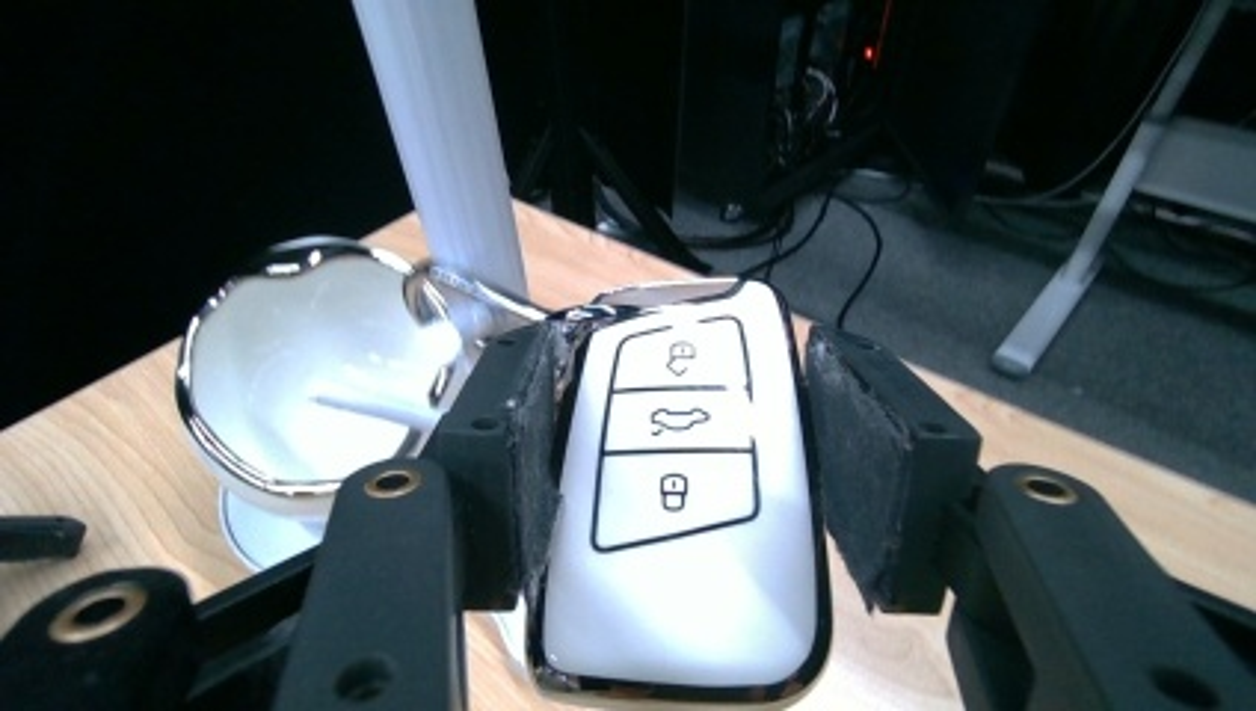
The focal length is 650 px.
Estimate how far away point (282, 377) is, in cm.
32.6
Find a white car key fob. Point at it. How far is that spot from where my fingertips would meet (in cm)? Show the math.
Where the fingertips would meet: at (677, 404), depth ≈ 11.2 cm
White car key fob: at (682, 596), depth ≈ 8.5 cm
Ahead = object depth - fingertip depth = 8.5 - 11.2 = -2.7 cm
Right of the fingertips ≈ -0.1 cm
Down from the fingertips ≈ 2.3 cm
Total distance = sqrt(ahead^2 + right^2 + down^2) = sqrt((-2.7)^2 + (-0.1)^2 + 2.3^2) = 3.5 cm
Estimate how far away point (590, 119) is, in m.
1.445
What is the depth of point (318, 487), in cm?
26.6
